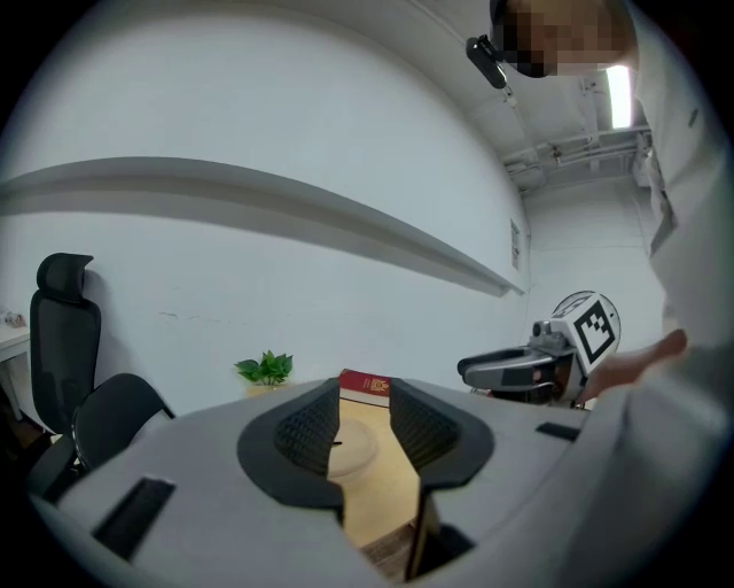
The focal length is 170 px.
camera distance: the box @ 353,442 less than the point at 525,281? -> yes
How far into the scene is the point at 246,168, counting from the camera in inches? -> approx. 16.0 in
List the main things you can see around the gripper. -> Office chairs, green plant, red item, round pale object, another gripper, person
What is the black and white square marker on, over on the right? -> It's on a white block mounted on the other handheld gripper.
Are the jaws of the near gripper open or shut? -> Open
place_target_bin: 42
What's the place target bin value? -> 42
